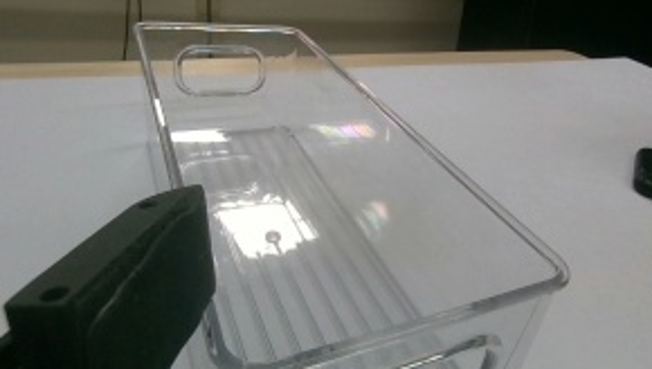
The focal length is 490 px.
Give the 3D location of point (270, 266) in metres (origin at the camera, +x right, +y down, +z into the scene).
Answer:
(-0.026, 0.040, 0.243)

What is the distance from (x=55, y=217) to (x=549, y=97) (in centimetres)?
44.6

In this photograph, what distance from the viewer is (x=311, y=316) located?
0.218m

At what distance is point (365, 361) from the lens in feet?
0.383

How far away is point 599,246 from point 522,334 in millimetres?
172

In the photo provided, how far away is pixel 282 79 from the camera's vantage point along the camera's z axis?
33.5 cm

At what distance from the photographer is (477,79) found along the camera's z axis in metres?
0.510

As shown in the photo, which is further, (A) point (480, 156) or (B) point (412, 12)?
(B) point (412, 12)

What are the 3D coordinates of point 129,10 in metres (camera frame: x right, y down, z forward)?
(-0.544, -0.489, 1.428)

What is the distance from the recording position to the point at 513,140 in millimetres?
387

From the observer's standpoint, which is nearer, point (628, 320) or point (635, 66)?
point (628, 320)

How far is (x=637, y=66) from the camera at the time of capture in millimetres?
623

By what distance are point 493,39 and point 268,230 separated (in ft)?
4.809

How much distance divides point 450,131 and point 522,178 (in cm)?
8.1

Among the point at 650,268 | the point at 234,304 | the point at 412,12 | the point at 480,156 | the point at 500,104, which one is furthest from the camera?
the point at 412,12

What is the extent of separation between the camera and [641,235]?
0.937 feet

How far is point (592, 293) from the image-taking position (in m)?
0.238

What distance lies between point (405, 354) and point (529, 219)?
20.2 cm

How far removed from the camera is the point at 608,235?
0.928ft

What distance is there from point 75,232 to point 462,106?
32.3 centimetres

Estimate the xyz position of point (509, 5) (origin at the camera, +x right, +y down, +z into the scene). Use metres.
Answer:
(0.577, -0.564, 1.461)

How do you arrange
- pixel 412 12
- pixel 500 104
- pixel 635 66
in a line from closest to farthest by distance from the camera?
pixel 500 104
pixel 635 66
pixel 412 12

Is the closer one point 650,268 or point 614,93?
point 650,268
